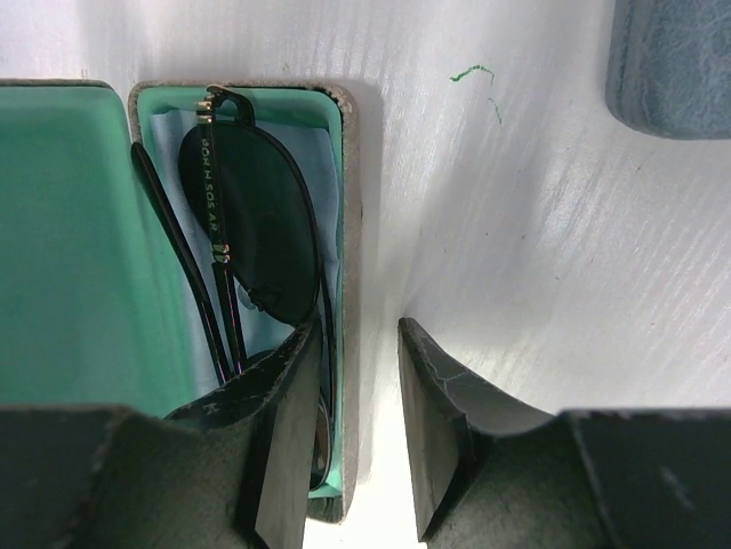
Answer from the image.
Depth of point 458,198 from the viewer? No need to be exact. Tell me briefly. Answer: It's roughly 0.13 m from the lens.
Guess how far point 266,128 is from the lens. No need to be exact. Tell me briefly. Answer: It's roughly 0.12 m from the lens.
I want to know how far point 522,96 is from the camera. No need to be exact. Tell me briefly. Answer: 0.11 m, roughly.
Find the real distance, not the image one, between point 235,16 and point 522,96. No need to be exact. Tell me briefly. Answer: They're about 0.08 m apart.
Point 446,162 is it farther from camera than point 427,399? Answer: Yep.
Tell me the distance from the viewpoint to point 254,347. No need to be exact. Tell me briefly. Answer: 0.15 m or so.
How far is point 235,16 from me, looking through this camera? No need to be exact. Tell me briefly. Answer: Depth: 0.13 m.
